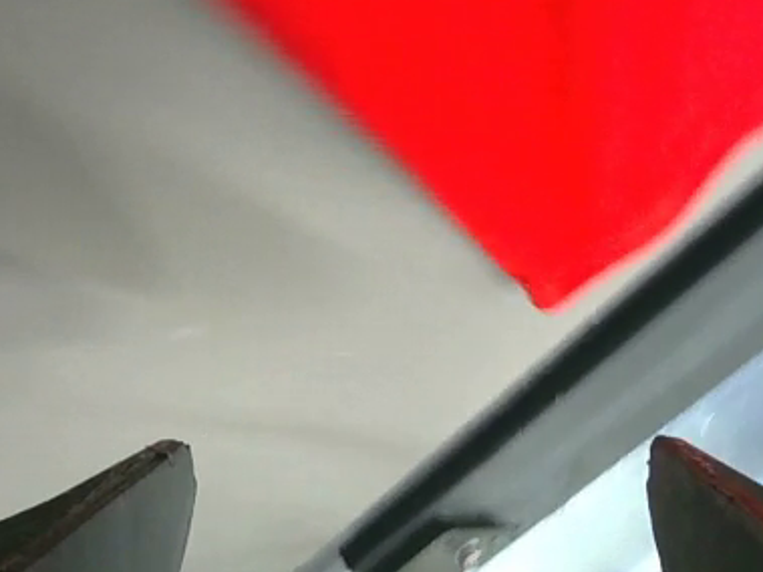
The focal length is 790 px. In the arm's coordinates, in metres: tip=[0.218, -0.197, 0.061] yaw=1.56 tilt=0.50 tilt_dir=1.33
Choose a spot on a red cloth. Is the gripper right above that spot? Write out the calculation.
Red cloth: pixel (560, 43)
Going straight down, the gripper lands at: (303, 263)
Error right in the image ≈ 0.056 m
Error up in the image ≈ 0.045 m
Image right, in the arm's axes = (cos(yaw), sin(yaw)) = (cos(1.56), sin(1.56)) = (0.011, 1.000)
Image up, in the arm's axes = (-sin(yaw), cos(yaw)) = (-1.000, 0.011)
Move = error right · image right + error up · image up = 0.056 · (0.011, 1.000) + 0.045 · (-1.000, 0.011) = (-0.044, 0.056) m
New position = tip + move = (0.218, -0.197) + (-0.044, 0.056) = (0.174, -0.141) m
Distance to move = √((-0.044)² + 0.056²) = 0.071 m
Lined up (within 0.02 m)? 0.071 ≥ 0.02, so no
